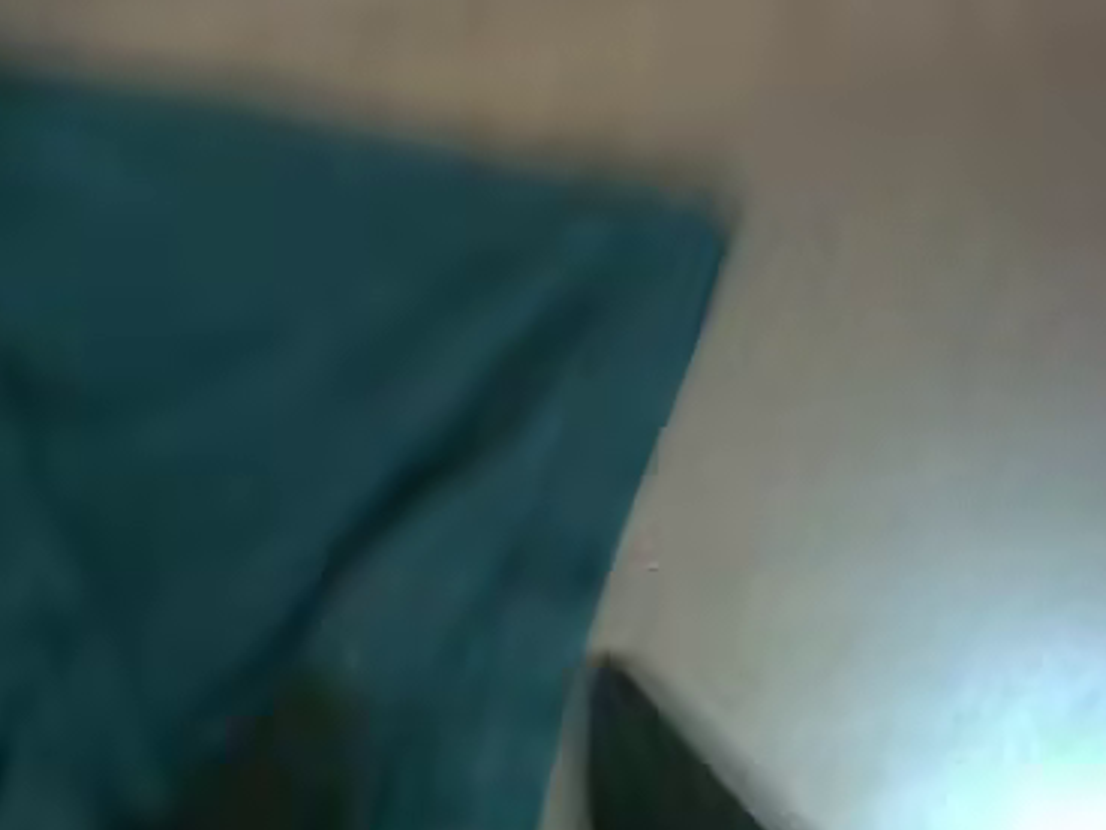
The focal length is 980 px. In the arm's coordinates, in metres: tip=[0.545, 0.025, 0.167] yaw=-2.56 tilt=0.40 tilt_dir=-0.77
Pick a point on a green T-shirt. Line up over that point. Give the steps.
Green T-shirt: pixel (43, 404)
Where the gripper would land: (518, 440)
Gap right in the image ≈ -0.138 m
Gap up in the image ≈ 0.007 m
Image right, in the arm's axes = (cos(yaw), sin(yaw)) = (cos(-2.56), sin(-2.56)) = (-0.836, -0.549)
Image up, in the arm's axes = (-sin(yaw), cos(yaw)) = (0.549, -0.836)
Move = gap right × image right + gap up × image up = -0.138 × (-0.836, -0.549) + 0.007 × (0.549, -0.836) = (0.119, 0.070) m
Goal = tip + move = (0.545, 0.025) + (0.119, 0.070) = (0.664, 0.095) m
Length of the move = √(0.119² + 0.070²) = 0.138 m
Already lined up (within 0.02 m)? 0.138 ≥ 0.02, so no
